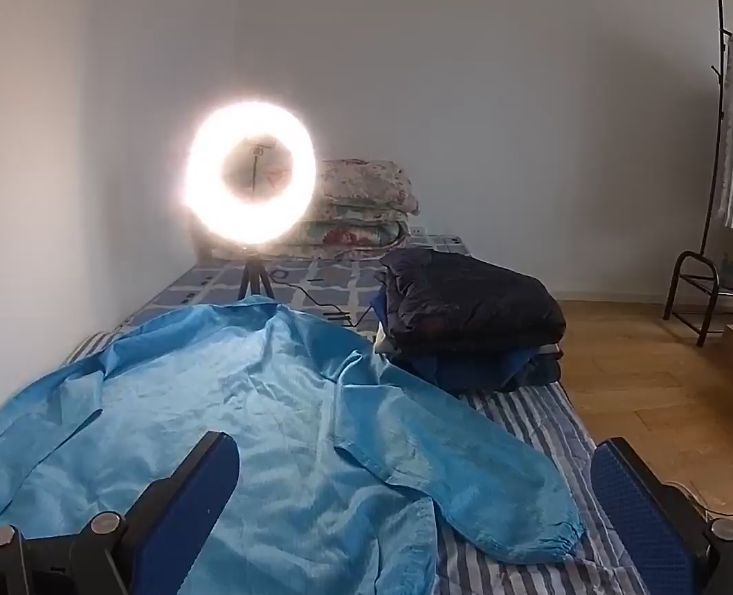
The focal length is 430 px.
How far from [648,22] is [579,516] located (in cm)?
227.9

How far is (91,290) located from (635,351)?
6.673 ft

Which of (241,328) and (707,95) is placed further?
(707,95)

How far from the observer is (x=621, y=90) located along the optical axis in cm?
163.7

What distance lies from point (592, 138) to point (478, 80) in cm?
62.7

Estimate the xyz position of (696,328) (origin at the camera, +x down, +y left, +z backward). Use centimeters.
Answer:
(15.9, -177.1, -181.0)

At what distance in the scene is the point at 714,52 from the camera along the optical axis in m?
1.455

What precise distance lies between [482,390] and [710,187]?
2236 millimetres

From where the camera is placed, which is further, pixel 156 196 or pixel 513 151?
pixel 513 151

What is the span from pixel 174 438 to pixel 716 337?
245.6 cm

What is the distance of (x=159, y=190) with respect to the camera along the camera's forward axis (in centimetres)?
116.5

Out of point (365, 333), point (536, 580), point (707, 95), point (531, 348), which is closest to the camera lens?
point (536, 580)

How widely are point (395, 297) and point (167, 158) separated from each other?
0.927 meters

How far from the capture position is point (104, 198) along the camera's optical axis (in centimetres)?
89.3

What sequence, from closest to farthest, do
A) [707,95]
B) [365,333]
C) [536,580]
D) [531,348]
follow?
1. [536,580]
2. [531,348]
3. [365,333]
4. [707,95]

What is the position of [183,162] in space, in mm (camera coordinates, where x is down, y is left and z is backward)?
(-450, 621, -1296)

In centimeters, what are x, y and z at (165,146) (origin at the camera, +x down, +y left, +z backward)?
(-46.6, 63.1, -117.0)

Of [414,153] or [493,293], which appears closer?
[493,293]

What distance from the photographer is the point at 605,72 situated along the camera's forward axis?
1612mm

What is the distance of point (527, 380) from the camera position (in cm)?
67.9

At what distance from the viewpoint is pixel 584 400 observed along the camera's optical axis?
4.493 ft

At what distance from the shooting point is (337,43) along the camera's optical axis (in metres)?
1.631

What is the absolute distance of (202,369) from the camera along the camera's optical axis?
721 mm
